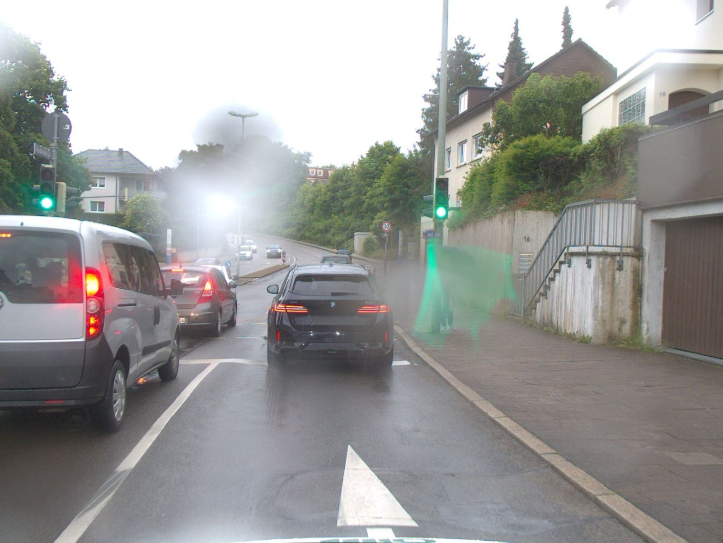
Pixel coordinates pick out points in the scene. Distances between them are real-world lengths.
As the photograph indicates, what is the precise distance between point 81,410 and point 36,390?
42 centimetres

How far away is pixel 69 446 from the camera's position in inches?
230

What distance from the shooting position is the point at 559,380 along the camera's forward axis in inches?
379

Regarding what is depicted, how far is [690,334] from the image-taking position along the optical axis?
12.4 meters

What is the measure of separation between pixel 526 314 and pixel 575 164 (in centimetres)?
420

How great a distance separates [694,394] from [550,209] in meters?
11.0

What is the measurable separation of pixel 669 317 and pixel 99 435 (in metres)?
10.5

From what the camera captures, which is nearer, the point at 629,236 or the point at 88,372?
the point at 88,372

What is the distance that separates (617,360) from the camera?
11.3m

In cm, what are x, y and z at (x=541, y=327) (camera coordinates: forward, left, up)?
(1655, -405, -121)

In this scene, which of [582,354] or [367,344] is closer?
[367,344]

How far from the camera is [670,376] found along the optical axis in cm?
969

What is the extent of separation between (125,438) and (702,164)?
9579mm

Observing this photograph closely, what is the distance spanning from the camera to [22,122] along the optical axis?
5630 cm

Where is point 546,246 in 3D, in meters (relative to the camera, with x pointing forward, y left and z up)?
(16.29, -4.09, 0.53)

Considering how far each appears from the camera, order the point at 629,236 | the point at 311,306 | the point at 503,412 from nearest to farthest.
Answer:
the point at 503,412
the point at 311,306
the point at 629,236

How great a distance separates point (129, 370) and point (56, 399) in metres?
1.05

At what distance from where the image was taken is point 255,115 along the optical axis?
4678cm

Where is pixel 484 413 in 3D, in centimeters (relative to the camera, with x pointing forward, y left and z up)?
(761, -128, -140)

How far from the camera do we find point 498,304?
67.2 ft

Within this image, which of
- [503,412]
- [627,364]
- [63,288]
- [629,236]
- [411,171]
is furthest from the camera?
[411,171]

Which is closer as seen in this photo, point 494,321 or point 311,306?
point 311,306

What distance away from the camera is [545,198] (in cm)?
1944
